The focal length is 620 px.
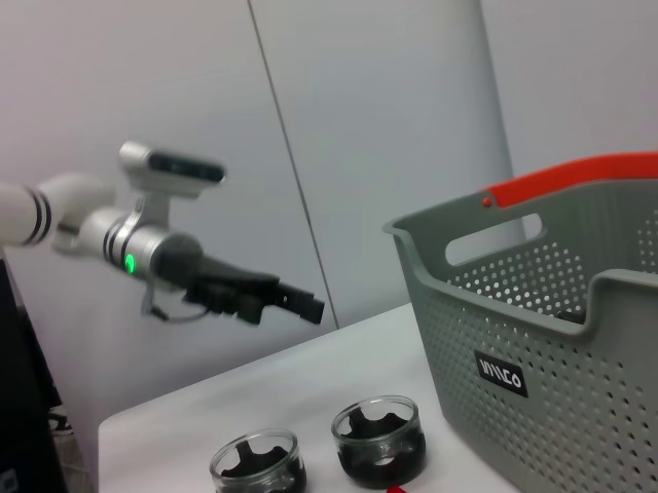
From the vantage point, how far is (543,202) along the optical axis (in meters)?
0.629

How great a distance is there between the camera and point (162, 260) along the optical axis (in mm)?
572

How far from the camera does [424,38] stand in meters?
0.930

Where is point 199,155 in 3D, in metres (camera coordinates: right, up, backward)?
(-0.187, 0.130, -0.866)

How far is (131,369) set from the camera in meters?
0.883

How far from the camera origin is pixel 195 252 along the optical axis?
59.2 cm

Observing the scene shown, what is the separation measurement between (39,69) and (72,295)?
11.61 inches

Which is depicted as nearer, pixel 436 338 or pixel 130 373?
pixel 436 338

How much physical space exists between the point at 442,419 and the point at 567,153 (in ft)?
1.340

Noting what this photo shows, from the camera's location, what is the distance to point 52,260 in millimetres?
831

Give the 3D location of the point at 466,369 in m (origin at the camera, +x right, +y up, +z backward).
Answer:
(0.101, -0.093, -0.482)

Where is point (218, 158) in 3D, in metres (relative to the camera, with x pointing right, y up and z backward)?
(-0.163, 0.127, -0.873)

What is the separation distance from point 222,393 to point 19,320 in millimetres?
264

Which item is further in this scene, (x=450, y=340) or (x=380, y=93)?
(x=380, y=93)

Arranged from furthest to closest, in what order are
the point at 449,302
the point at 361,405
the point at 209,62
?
the point at 209,62, the point at 361,405, the point at 449,302

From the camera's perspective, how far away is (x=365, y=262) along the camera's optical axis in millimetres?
963

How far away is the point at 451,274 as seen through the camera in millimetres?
613

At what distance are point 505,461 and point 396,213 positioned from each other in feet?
1.775

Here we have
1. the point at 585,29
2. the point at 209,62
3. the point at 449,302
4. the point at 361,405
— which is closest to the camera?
the point at 449,302

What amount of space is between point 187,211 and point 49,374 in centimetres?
28.8

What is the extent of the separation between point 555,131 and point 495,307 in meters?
0.502

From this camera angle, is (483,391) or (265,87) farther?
(265,87)

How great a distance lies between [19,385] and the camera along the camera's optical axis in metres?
0.752
